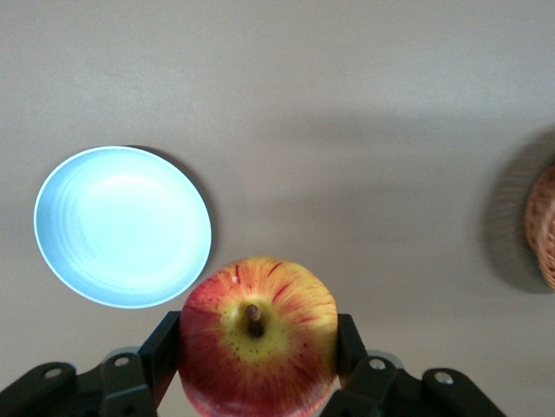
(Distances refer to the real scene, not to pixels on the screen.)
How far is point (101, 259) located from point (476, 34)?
1.710 ft

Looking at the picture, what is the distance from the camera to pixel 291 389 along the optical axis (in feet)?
0.388

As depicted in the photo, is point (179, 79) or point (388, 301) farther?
point (388, 301)

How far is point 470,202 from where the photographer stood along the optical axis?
0.442 meters

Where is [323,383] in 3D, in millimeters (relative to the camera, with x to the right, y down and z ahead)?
(16, 64, 124)

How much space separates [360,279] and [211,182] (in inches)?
9.33

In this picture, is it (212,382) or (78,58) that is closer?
(212,382)

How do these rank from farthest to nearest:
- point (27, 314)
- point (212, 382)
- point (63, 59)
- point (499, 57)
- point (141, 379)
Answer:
1. point (27, 314)
2. point (499, 57)
3. point (63, 59)
4. point (212, 382)
5. point (141, 379)

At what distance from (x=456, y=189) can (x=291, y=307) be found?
385 mm

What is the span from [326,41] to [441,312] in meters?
0.400

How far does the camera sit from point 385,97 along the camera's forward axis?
0.395 metres

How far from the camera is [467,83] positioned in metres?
0.398

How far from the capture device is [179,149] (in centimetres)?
39.1

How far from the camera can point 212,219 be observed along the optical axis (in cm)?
41.8

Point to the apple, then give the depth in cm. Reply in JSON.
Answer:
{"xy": [257, 336], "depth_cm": 12.6}

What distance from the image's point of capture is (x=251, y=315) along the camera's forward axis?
0.129 meters

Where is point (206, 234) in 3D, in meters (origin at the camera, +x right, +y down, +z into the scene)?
(-0.087, 0.026, 0.401)

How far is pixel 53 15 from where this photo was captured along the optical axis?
34.3 centimetres
